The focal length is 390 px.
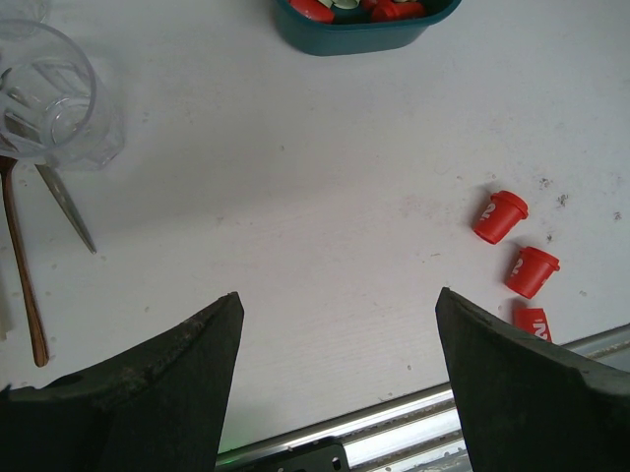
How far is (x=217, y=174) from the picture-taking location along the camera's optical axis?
33.2 centimetres

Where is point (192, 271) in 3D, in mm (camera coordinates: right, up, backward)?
(-104, -29, -325)

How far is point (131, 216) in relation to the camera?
0.319m

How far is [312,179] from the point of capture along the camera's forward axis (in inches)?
13.57

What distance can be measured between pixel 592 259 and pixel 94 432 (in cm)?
45.1

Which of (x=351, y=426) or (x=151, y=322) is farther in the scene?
(x=351, y=426)

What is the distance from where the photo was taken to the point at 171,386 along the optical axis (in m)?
0.083

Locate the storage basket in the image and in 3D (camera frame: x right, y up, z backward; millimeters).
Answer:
(354, 41), at (32, 163, -319)

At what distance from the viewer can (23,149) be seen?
0.902 ft

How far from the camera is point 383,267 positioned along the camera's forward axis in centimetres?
35.1

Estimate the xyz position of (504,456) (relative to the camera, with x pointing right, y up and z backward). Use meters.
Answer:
(0.044, -0.051, -0.089)

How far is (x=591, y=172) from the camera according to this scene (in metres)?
0.388

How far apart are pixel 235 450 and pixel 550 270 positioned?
0.318 meters

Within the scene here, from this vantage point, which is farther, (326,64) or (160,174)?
(326,64)

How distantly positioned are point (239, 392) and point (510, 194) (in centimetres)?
29.4

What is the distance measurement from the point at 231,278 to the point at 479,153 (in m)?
0.261

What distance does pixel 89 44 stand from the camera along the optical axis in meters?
0.319

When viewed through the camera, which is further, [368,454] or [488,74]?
[488,74]
